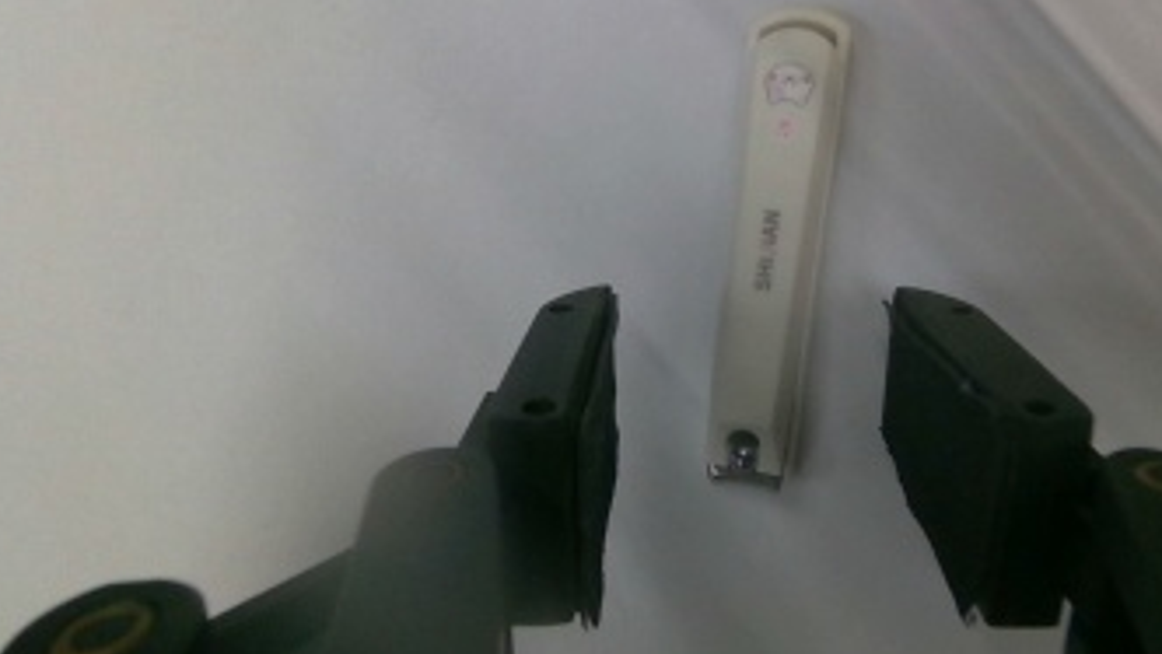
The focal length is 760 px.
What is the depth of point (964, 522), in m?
0.076
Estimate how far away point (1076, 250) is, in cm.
11.0
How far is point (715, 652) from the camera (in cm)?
12.3
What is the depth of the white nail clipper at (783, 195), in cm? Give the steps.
Actual size ≈ 7.2 cm
Endpoints: (749, 478), (805, 13)
Size in pixels = sqrt((805 - 749)^2 + (478 - 13)^2) = 468 px
Depth = focal length * actual size / size in pixels = 760 * 7.2 / 468 = 11.7 cm
